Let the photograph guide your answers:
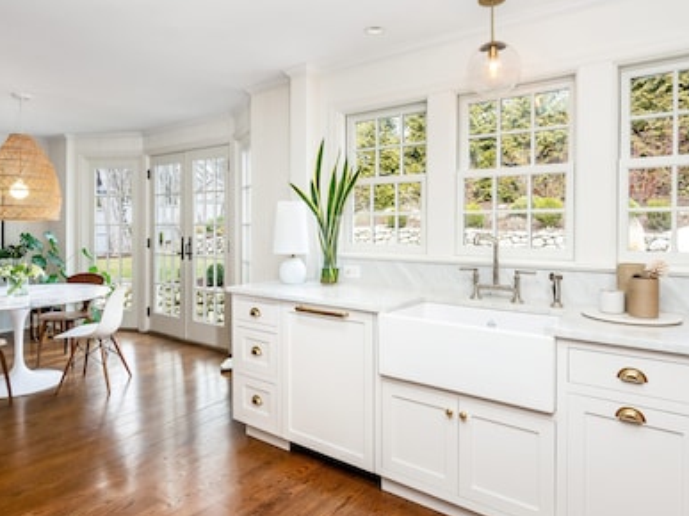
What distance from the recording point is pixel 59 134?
582 cm

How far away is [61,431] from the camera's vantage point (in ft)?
10.2

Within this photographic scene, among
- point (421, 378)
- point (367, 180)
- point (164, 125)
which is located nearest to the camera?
point (421, 378)

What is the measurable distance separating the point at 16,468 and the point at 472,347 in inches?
96.2

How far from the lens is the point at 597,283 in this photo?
2.40 m

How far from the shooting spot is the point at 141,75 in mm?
3538

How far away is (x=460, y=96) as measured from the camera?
9.31 feet

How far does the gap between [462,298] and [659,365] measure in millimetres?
1071

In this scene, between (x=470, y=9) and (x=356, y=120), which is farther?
(x=356, y=120)

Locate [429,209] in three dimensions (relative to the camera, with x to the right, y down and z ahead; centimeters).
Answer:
(52, -31, 296)

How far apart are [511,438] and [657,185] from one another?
1.38m

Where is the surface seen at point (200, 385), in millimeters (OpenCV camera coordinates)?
(-1152, 998, 3952)

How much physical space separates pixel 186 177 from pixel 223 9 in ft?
10.1

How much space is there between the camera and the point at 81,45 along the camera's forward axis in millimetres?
2896

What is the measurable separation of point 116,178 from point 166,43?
346 cm

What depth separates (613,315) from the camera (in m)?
2.12

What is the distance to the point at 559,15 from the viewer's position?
2.42 m

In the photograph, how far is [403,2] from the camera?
2.37 meters

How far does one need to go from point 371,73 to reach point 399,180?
73cm

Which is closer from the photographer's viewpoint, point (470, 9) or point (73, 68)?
point (470, 9)

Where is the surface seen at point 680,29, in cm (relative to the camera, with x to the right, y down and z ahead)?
(151, -103, 214)

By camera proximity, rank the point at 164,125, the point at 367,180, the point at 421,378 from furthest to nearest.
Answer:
the point at 164,125, the point at 367,180, the point at 421,378

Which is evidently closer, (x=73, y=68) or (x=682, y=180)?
(x=682, y=180)
